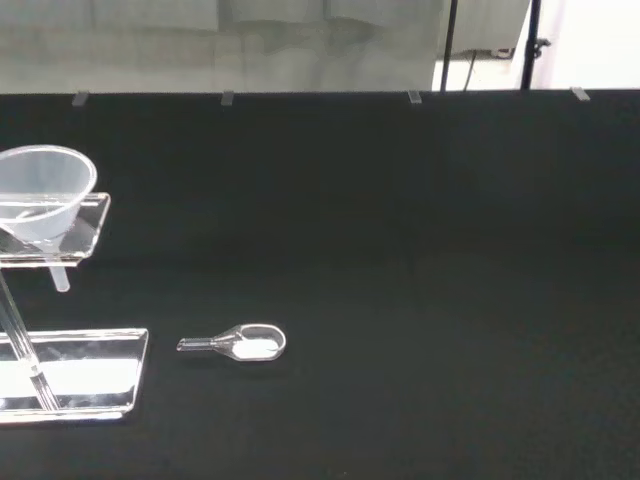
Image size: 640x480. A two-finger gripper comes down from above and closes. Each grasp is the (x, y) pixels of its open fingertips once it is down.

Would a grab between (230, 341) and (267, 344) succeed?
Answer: No

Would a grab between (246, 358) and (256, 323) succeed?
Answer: Yes

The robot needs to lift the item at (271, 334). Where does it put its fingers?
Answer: [[206, 340], [291, 345]]

